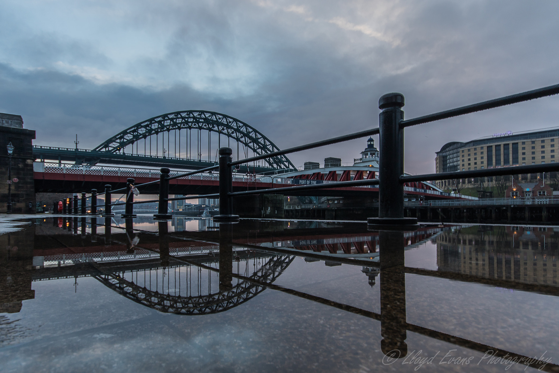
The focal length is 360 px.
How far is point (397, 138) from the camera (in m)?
3.96
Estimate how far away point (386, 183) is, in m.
3.95
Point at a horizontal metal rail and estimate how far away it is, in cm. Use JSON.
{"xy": [308, 146], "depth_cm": 444.7}
